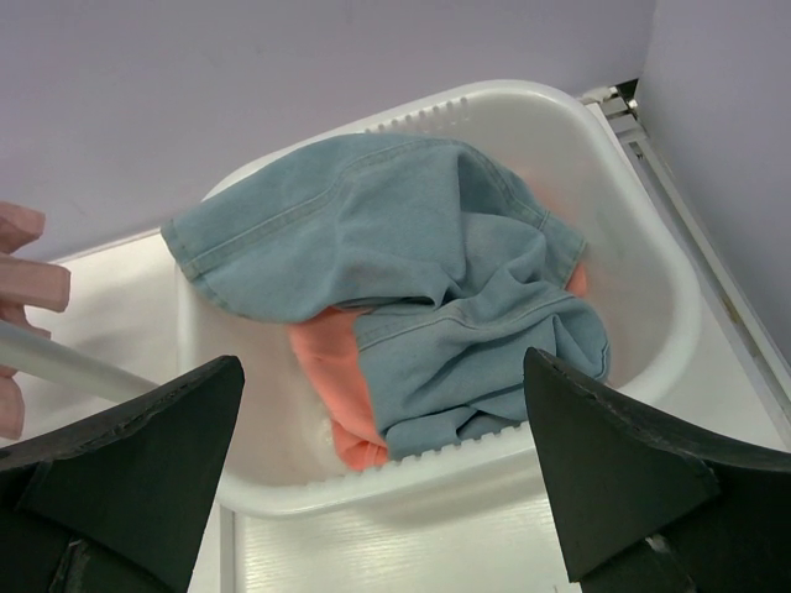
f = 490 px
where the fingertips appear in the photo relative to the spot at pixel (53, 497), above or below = above
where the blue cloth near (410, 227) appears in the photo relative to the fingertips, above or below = above
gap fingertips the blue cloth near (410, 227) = 20.7 cm
